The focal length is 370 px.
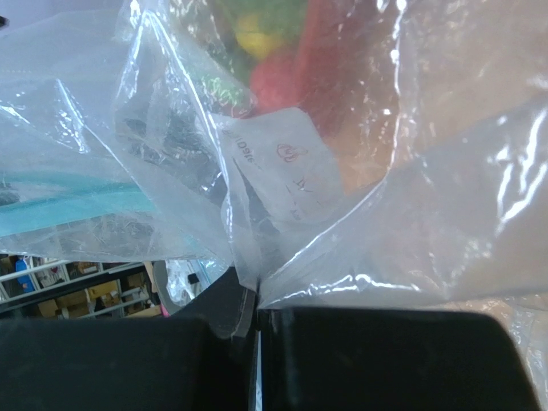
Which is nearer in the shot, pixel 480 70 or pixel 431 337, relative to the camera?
pixel 431 337

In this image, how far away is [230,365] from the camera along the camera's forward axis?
5.2cm

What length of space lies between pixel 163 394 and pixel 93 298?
5003mm

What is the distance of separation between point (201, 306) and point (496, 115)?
0.26 m

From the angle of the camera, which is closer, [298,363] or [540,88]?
[298,363]

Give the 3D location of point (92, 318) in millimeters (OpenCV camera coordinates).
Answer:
(-17, 11, 34)

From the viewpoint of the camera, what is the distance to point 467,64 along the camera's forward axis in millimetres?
261

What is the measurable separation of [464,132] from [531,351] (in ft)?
0.54

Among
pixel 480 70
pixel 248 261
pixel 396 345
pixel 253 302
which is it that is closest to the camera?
pixel 396 345

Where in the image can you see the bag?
(457, 206)

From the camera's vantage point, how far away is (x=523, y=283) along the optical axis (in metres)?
0.26

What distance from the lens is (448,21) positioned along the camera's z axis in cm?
26.2

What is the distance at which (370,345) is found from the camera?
0.03m

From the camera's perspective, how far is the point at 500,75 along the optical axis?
248 millimetres

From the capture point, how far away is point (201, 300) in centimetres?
8.5

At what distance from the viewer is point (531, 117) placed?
23.9 cm

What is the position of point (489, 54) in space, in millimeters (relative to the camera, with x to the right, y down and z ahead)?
(144, -101, 250)

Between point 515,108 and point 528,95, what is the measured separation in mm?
10
